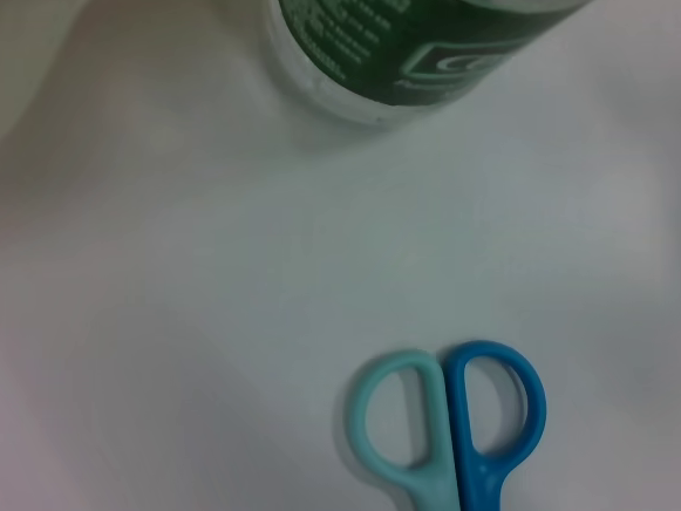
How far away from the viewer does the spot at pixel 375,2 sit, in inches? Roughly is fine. 5 inches
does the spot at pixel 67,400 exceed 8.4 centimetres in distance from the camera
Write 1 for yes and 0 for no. 1
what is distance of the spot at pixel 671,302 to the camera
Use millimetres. 212 millimetres
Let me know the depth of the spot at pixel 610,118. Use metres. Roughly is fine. 0.21 metres
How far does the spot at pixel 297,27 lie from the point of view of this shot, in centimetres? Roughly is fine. 16 centimetres
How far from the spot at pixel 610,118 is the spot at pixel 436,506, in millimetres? 121 millimetres
